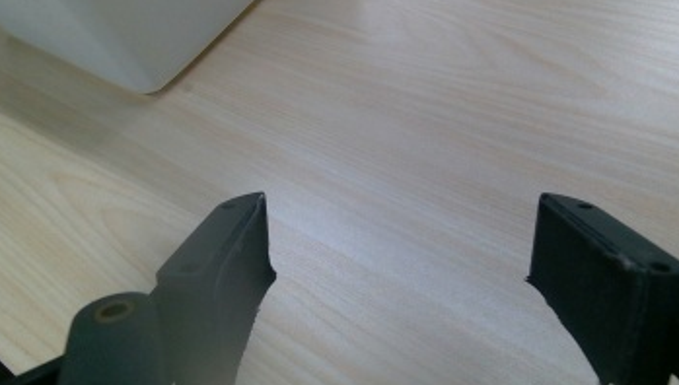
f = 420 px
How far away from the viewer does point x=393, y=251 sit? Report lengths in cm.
18.1 cm.
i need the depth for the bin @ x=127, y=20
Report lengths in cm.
21.5 cm.
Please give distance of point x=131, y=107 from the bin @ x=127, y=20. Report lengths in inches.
2.2 in.
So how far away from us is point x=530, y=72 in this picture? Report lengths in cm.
21.6 cm.
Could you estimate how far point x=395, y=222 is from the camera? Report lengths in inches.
7.4 in.
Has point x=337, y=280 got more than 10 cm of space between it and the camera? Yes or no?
Yes.
